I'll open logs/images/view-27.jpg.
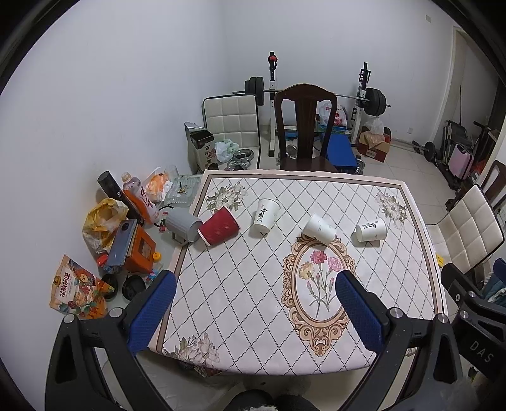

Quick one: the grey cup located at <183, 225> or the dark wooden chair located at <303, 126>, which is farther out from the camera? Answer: The dark wooden chair, I'd say.
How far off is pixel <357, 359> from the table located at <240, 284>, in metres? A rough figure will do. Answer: Close to 0.38 m.
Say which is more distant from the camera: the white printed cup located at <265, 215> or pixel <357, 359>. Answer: That's the white printed cup located at <265, 215>.
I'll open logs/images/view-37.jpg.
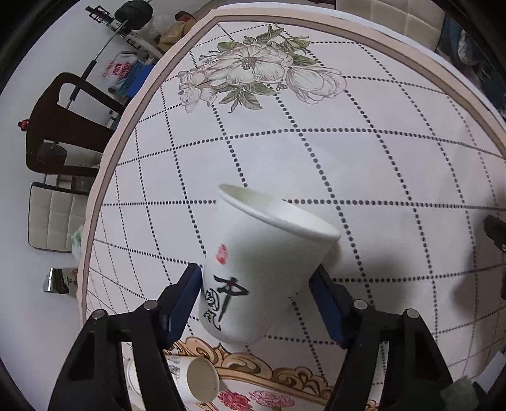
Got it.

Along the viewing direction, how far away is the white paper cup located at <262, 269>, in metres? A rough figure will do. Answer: 0.08 m.
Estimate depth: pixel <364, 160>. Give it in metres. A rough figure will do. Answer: Maybe 0.13 m.
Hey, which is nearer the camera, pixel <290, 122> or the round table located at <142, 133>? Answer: Pixel <290, 122> is nearer.
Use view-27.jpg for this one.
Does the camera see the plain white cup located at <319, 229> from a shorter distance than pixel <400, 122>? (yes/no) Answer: Yes.
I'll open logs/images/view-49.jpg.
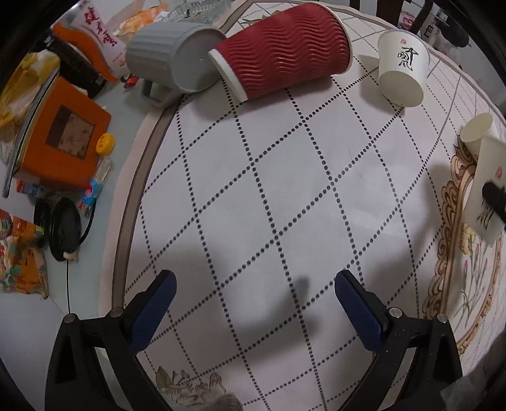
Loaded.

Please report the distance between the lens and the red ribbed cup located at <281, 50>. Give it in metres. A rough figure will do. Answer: It's roughly 0.11 m from the lens.
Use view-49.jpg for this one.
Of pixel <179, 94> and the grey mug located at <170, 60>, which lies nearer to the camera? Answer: Closer: the grey mug located at <170, 60>
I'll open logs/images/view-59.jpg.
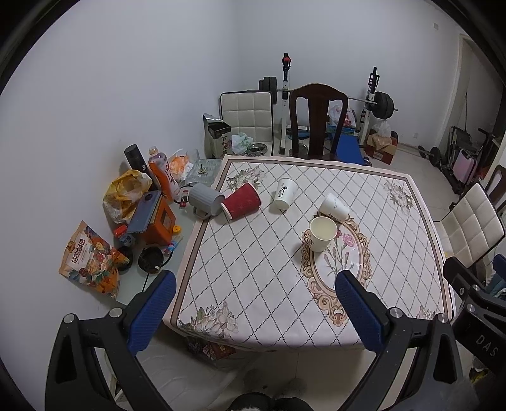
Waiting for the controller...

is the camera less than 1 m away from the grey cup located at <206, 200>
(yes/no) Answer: Yes.
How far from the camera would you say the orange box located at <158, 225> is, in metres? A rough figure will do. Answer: Looks like 0.51 m.
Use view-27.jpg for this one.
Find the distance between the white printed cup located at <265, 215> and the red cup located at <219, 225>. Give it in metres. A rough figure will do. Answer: 0.14 m
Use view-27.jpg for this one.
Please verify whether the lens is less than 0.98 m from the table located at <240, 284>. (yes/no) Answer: Yes.
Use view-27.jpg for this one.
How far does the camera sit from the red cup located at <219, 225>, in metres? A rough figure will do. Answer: Roughly 0.55 m from the viewpoint.
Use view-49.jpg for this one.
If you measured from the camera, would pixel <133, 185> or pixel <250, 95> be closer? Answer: Pixel <250, 95>.
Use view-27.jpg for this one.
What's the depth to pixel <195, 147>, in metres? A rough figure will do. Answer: I'd estimate 1.07 m.
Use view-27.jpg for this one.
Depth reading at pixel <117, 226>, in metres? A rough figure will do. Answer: That's 0.49 m.
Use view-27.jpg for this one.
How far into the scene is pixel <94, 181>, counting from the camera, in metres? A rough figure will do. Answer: 0.47 m.
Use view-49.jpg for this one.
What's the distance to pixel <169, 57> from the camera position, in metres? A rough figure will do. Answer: Its depth is about 0.11 m.
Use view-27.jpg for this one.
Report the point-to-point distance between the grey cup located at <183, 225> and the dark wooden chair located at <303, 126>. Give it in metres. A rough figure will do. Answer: They're about 1.02 m apart.
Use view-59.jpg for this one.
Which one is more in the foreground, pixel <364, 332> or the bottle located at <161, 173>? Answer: I'd say pixel <364, 332>.
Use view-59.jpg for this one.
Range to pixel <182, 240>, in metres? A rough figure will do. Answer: That's 0.58 m.
